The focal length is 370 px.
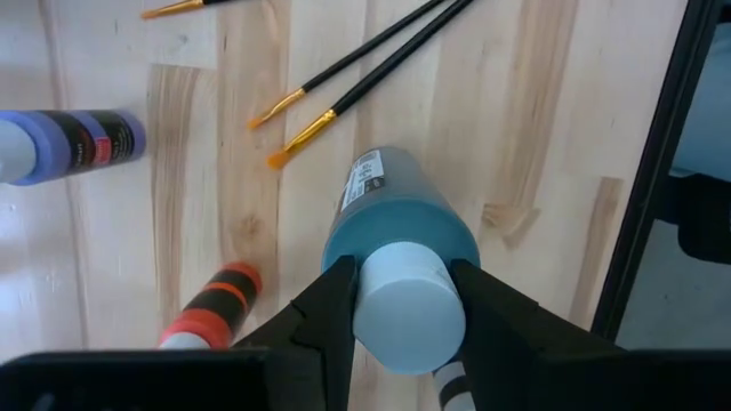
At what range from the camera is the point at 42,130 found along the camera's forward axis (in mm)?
162

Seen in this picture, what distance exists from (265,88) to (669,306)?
1.43 meters

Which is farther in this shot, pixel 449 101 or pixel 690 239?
pixel 690 239

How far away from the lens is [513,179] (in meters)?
0.24

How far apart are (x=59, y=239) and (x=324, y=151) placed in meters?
0.19

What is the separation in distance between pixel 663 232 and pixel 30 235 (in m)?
1.39

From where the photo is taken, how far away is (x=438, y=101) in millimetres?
228

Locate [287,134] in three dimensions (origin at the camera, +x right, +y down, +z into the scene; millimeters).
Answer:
(-51, -47, 233)

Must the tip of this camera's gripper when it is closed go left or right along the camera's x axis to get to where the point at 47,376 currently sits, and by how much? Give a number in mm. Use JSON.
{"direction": "left", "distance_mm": 41}

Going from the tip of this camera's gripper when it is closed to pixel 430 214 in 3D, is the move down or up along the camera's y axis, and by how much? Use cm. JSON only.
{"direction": "up", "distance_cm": 1.8}

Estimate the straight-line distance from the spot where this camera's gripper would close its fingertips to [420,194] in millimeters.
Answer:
24

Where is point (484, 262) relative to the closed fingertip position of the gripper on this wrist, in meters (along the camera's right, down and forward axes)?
(0.071, 0.018, 0.147)

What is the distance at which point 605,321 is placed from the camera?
26.9 cm

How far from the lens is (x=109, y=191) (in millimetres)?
242

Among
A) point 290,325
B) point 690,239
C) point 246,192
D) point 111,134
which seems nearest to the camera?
point 290,325

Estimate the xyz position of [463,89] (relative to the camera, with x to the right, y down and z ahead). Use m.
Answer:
(0.058, -0.073, 0.226)

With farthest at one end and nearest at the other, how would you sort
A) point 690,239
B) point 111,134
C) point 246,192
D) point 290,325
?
1. point 690,239
2. point 246,192
3. point 111,134
4. point 290,325

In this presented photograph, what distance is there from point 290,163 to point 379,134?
6.0cm

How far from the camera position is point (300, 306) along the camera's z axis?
74 millimetres

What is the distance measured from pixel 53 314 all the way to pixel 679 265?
4.791 ft

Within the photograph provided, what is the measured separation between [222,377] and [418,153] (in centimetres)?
21.3

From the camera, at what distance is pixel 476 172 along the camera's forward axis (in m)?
0.24

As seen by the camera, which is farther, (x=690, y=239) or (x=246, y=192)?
(x=690, y=239)

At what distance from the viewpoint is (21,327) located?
0.27m

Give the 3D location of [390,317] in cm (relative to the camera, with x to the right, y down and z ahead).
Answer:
(0.5, 2.5, 8.5)

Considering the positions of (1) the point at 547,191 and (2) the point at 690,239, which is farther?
(2) the point at 690,239

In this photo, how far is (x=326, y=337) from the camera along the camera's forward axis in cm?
6.3
